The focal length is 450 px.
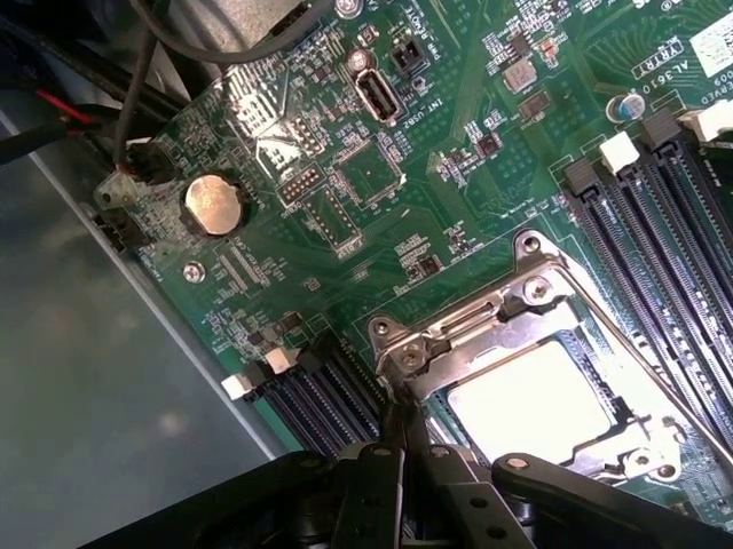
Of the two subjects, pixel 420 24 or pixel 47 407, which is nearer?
pixel 420 24

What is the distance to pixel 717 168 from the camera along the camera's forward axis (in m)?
0.114

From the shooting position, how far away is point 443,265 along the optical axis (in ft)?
0.480

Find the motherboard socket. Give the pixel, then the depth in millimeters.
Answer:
(527,344), 142 millimeters

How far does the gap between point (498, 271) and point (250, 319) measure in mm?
89

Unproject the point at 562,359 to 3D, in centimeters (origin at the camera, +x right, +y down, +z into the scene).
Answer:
(6.2, 2.5, 14.2)

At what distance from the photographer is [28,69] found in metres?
0.160

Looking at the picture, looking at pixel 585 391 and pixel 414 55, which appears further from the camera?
pixel 585 391

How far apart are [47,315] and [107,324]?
1.8 centimetres

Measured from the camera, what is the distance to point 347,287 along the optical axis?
6.09 inches

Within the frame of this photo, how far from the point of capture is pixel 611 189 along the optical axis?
126 millimetres

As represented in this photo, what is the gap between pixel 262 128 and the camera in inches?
5.61

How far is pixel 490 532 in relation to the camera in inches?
2.93

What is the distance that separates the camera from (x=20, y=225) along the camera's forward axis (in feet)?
0.453

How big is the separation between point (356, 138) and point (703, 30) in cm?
9.5

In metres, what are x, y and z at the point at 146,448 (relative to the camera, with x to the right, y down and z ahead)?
(-0.076, 0.059, 0.155)

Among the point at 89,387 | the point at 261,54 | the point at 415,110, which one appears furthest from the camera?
the point at 89,387

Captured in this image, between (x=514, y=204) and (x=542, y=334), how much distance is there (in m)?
0.041
